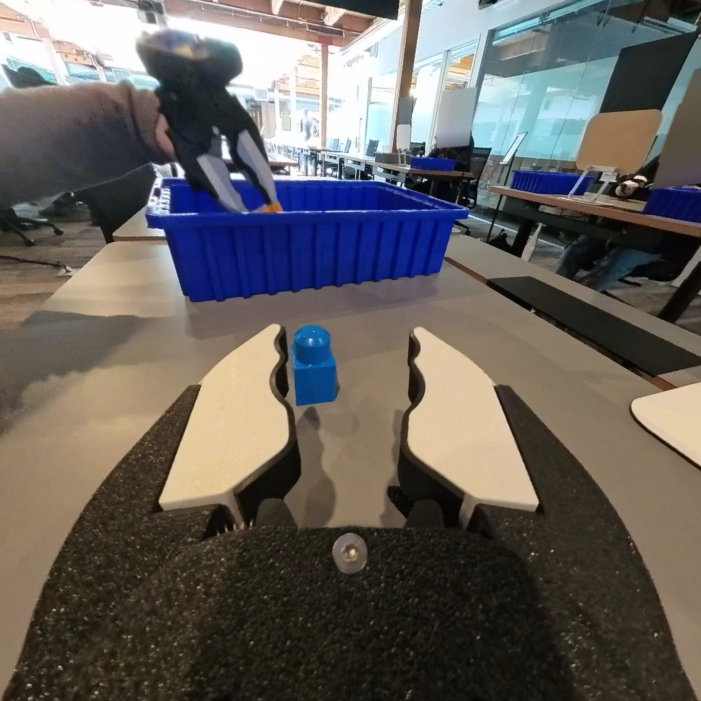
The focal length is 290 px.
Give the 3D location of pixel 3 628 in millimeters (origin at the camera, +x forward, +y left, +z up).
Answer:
(120, 141, -113)

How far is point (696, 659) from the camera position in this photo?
0.13 metres

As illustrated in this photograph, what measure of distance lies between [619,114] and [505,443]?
211.1 cm

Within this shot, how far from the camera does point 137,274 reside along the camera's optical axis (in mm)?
413

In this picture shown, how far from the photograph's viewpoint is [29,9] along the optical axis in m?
3.98

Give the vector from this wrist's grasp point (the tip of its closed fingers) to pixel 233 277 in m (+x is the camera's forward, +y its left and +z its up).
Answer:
(0.213, 0.141, 0.079)

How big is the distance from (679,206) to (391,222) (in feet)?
5.30

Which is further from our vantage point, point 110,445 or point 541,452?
point 110,445

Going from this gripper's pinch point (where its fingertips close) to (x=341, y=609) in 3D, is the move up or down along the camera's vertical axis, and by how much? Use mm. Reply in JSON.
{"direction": "down", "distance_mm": 47}

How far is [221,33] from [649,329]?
6.80m

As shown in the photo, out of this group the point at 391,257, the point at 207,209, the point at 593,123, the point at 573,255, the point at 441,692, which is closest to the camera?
the point at 441,692

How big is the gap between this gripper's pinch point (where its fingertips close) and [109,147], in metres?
0.38

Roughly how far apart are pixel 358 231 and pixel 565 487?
37.6 centimetres

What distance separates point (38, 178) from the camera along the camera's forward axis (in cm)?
30.8

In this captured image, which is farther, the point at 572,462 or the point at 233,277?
the point at 233,277

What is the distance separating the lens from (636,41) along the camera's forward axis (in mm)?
3095

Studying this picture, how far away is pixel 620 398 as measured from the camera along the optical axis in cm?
26.4

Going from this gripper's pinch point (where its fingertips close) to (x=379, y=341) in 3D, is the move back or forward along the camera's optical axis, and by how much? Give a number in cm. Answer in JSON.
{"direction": "forward", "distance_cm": 17.2}

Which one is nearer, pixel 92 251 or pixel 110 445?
pixel 110 445

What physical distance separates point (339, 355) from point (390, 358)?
0.167 feet

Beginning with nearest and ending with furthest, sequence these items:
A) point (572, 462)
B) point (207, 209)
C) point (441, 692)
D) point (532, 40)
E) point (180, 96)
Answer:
1. point (441, 692)
2. point (572, 462)
3. point (180, 96)
4. point (207, 209)
5. point (532, 40)

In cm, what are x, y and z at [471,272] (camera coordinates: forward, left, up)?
(52.1, -21.5, 13.7)

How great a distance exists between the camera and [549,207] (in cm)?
187.5

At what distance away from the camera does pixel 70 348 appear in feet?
0.89

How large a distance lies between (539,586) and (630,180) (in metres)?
2.29

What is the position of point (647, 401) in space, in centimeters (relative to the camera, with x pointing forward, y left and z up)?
(25.7, -25.9, -4.4)

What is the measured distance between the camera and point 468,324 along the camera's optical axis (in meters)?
0.36
